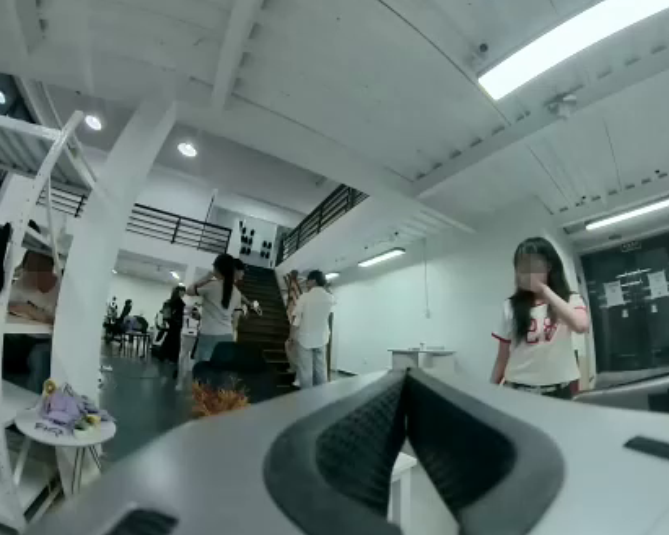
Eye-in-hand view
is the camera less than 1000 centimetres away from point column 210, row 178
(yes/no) Yes.
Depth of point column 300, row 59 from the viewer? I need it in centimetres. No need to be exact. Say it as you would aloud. One hundred thirty-five centimetres.
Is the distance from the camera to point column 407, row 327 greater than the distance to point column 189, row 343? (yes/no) Yes.
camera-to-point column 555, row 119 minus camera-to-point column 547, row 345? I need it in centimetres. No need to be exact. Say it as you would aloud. Thirty-seven centimetres.
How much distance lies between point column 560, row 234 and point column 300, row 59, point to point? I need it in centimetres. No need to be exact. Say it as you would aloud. Three hundred eighty-eight centimetres.
